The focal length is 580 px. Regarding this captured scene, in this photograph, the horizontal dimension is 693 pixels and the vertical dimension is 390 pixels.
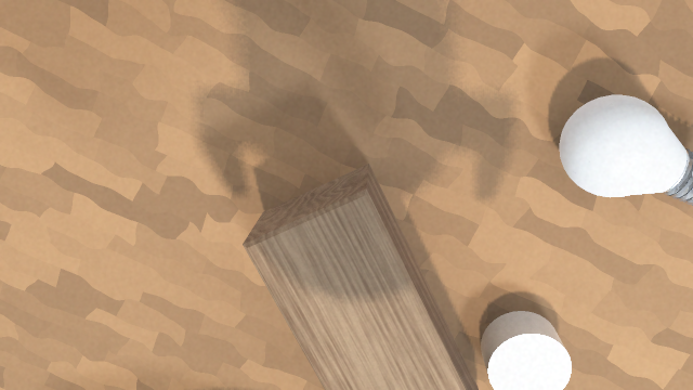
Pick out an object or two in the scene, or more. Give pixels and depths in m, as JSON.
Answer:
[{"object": "bulb", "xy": [625, 151], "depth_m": 0.177}, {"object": "cap", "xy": [524, 353], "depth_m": 0.217}, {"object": "block", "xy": [355, 290], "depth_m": 0.193}]

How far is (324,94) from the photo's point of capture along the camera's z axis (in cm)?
21.2

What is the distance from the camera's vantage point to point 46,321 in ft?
0.812

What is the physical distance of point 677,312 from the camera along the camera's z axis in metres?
0.227

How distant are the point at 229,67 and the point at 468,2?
88 mm

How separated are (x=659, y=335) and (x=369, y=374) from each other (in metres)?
0.121

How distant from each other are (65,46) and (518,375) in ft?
0.688

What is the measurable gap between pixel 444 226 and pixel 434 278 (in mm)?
22

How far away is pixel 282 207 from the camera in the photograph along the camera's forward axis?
0.710 feet

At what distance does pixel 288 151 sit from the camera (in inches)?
8.61

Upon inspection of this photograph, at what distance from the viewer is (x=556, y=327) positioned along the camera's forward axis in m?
0.233

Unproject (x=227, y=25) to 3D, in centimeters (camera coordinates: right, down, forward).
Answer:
(-4.3, -6.1, 20.7)

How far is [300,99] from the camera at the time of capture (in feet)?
0.698

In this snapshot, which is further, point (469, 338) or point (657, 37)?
point (469, 338)

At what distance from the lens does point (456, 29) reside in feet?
0.663

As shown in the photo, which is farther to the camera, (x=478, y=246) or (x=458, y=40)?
(x=478, y=246)

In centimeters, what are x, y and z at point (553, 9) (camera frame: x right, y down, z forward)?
(7.1, -6.4, 19.8)
